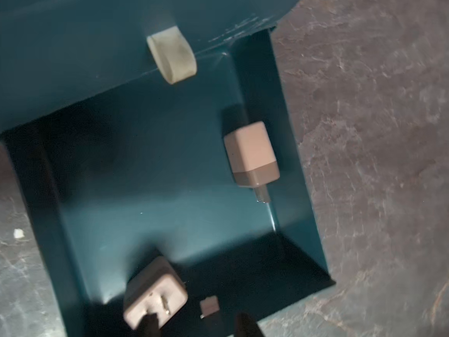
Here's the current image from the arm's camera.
What's the distance between the gripper's fingertips and the pulled-out teal bottom drawer at (131, 191) in centimetres? roughly 14.3 cm
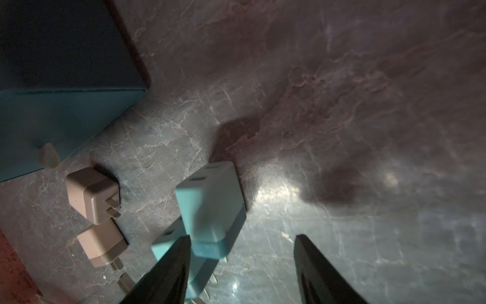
What's the distance between the gripper's fingertips and the pinkish-tan cube-shaped plastic plug at (93, 192) in centimetres? roughly 16.1 cm
